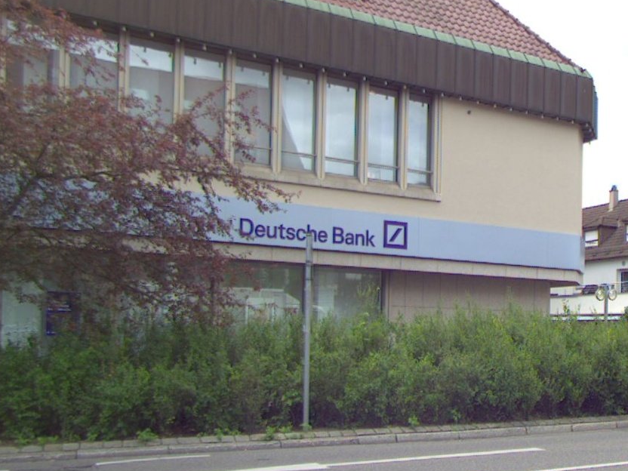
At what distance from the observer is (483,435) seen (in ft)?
32.9

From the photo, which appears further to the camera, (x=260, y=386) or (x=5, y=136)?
(x=5, y=136)

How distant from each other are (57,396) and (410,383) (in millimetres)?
4723

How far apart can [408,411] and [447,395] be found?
112 centimetres

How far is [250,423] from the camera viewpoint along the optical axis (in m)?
10.6

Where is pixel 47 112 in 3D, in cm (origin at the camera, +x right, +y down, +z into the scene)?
(-322, -143, 1030)

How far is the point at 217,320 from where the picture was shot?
12137mm

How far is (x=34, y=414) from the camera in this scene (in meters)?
10.4

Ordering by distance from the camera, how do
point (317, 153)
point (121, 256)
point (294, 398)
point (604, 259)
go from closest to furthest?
point (121, 256) → point (294, 398) → point (317, 153) → point (604, 259)

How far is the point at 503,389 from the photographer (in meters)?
11.3

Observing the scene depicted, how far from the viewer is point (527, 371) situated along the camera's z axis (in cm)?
1149

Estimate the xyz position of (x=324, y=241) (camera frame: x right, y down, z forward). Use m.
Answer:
(0.27, 0.12, 16.77)

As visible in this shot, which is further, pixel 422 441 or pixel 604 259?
pixel 604 259

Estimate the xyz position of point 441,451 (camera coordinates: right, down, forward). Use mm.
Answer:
(1469, 2416, 8412)

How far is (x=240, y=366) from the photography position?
34.4 feet

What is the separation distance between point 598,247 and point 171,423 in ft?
123

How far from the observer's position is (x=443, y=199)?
59.1ft

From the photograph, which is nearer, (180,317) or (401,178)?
(180,317)

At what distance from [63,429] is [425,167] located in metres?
10.9

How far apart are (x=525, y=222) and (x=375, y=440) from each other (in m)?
10.6

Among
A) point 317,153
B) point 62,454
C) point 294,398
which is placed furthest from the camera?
point 317,153

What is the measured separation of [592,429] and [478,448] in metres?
2.73

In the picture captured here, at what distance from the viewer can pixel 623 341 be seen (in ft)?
41.2
